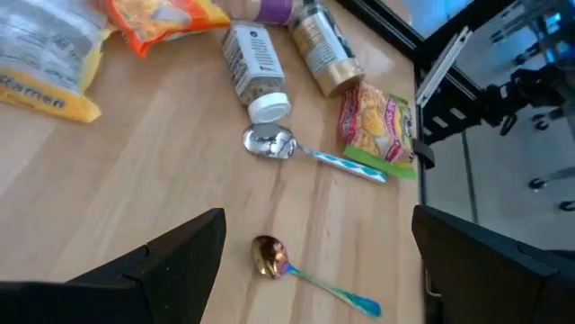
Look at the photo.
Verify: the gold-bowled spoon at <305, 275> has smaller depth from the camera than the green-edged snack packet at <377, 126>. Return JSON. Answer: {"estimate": true}
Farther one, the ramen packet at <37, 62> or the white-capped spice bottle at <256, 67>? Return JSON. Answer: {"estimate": "white-capped spice bottle"}
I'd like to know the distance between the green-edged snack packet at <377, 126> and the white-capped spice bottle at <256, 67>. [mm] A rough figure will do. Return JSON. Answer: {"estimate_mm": 175}
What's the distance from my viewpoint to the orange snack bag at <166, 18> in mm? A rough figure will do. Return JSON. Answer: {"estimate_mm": 267}
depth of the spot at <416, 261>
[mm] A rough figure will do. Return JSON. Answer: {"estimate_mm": 378}
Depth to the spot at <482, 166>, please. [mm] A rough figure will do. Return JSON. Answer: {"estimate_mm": 2543}
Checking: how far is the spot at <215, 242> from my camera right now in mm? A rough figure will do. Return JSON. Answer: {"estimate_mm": 95}
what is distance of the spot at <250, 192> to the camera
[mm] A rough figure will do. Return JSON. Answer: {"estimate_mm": 288}
